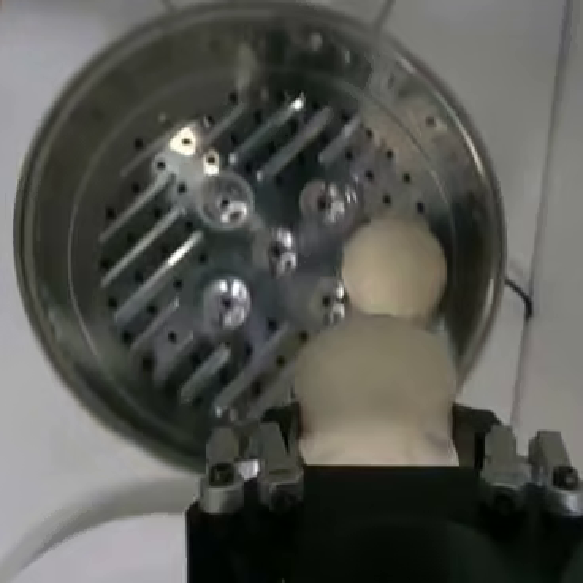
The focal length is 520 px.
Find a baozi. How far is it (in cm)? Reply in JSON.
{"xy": [390, 263], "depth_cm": 35.4}
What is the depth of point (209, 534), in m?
0.136
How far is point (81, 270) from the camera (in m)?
0.352
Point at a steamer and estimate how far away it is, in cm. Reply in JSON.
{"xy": [122, 175], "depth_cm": 36.7}
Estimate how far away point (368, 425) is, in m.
0.223
